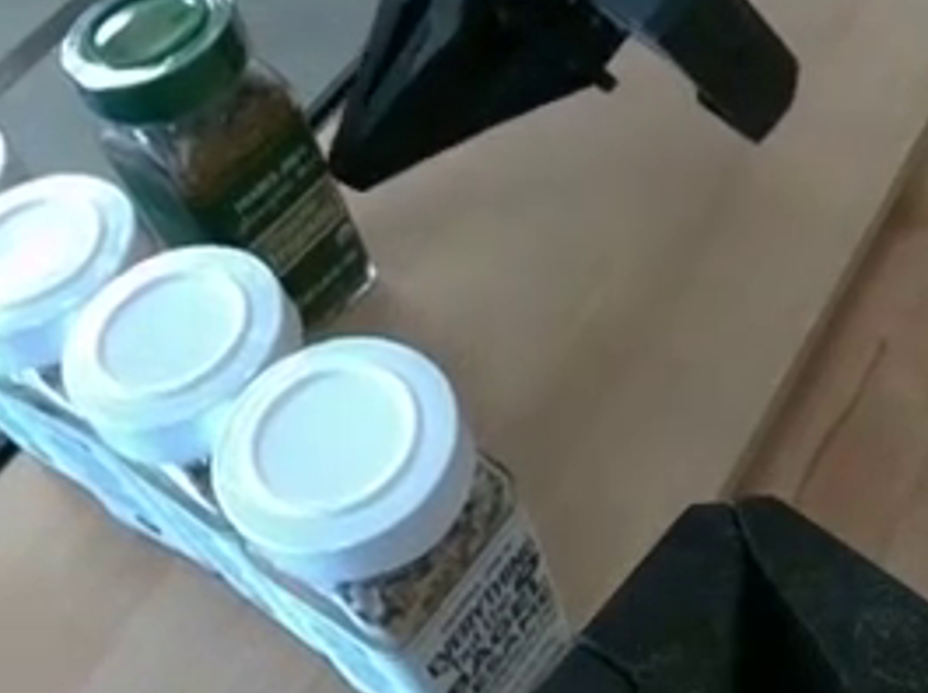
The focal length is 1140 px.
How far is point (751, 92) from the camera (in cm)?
25.7
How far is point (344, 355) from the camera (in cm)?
20.8
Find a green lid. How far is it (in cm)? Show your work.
Pixel: (155, 54)
Edges: (80, 93), (233, 8)
Size in the image = √((233 - 80)² + (93 - 8)²) = 175 px
Actual size ≈ 4.3 cm
Distance = focal length × actual size / size in the image = 1140 × 4.3 / 175 = 28.0 cm
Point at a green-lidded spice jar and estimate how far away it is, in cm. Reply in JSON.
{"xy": [208, 138], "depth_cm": 29.3}
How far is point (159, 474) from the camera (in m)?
0.222
